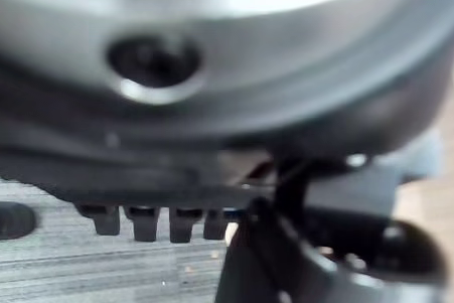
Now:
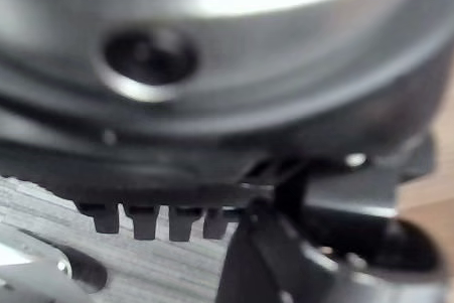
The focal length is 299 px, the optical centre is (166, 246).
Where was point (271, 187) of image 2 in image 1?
on the gripper
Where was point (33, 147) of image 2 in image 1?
on the gripper
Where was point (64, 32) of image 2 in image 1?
moved
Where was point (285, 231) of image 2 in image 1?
on the gripper
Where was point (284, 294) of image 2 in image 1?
on the gripper
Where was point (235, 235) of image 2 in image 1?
on the gripper
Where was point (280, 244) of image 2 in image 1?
on the gripper
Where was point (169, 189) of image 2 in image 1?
on the gripper
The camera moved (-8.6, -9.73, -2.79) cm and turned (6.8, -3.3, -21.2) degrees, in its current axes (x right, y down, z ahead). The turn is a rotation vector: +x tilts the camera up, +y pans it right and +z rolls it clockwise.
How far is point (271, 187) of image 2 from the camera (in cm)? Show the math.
In image 1: it moves with the camera, so can't triangulate
Depth by eye ≈ 6.8 cm
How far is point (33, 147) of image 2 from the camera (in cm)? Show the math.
In image 1: it moves with the camera, so can't triangulate
Depth by eye ≈ 5.5 cm
